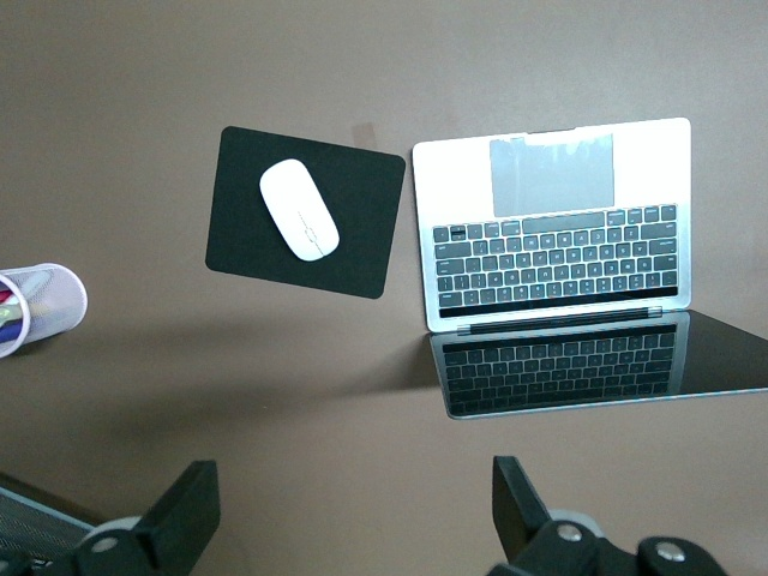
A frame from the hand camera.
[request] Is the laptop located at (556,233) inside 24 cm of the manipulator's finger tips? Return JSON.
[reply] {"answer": false}
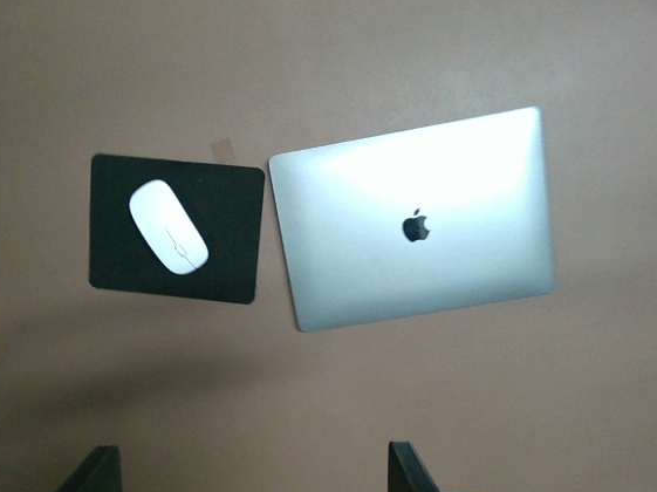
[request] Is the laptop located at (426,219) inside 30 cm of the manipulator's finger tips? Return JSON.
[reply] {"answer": false}
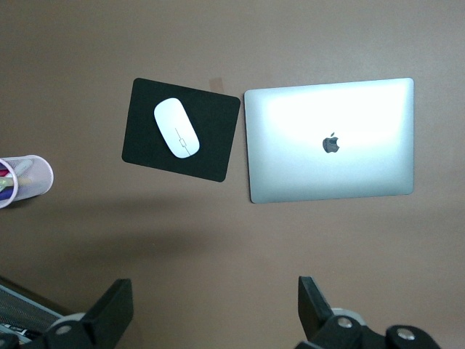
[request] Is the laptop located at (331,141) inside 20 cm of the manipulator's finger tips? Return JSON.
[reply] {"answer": false}
